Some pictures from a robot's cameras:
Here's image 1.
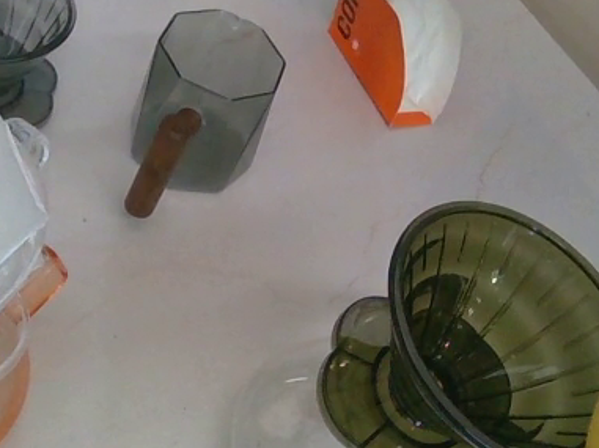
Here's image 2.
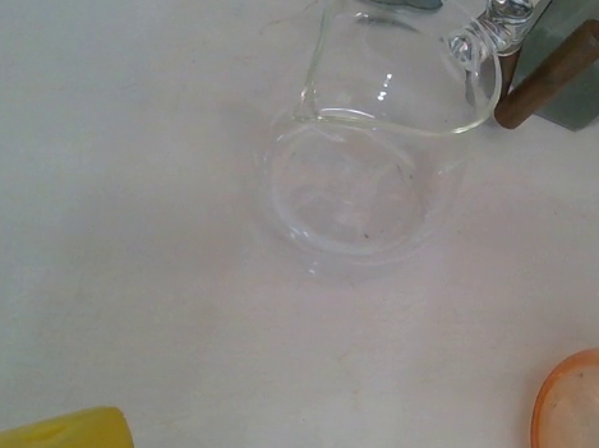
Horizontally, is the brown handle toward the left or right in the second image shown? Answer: right
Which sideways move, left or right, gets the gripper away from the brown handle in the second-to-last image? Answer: right
